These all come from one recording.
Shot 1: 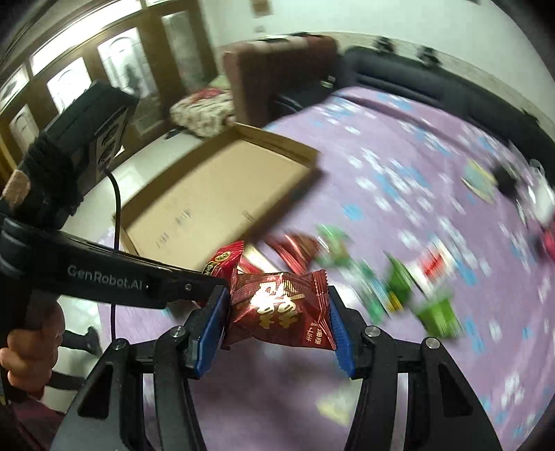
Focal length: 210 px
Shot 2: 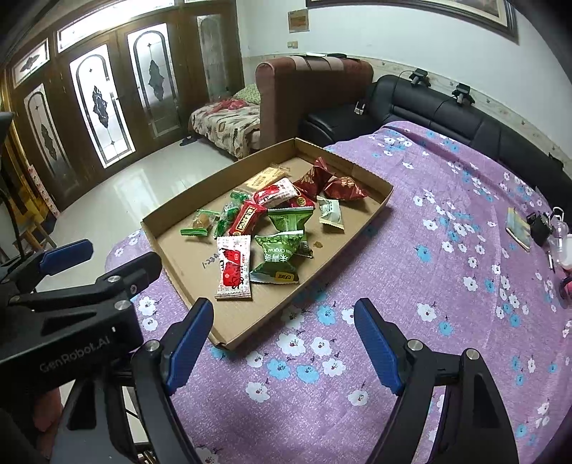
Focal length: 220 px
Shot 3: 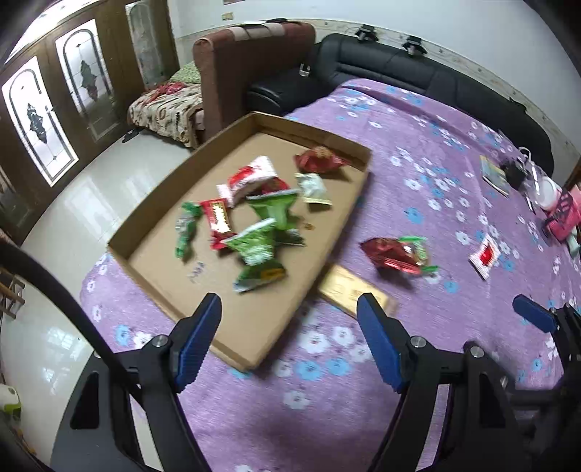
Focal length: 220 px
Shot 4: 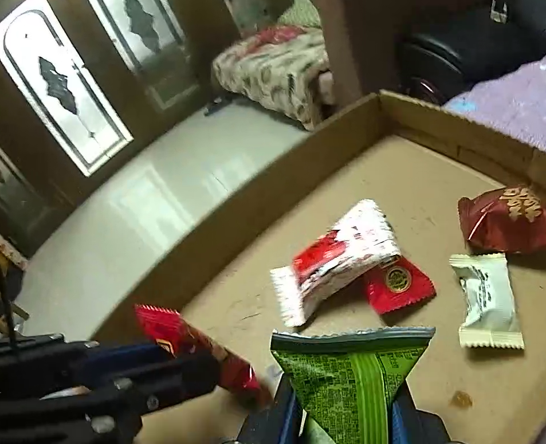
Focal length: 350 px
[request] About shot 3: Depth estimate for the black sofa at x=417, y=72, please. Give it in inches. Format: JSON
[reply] {"value_in": 34.3}
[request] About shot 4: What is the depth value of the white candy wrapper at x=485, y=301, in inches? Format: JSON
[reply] {"value_in": 5.3}
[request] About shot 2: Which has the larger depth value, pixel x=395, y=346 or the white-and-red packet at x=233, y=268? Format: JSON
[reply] {"value": "white-and-red packet at x=233, y=268"}
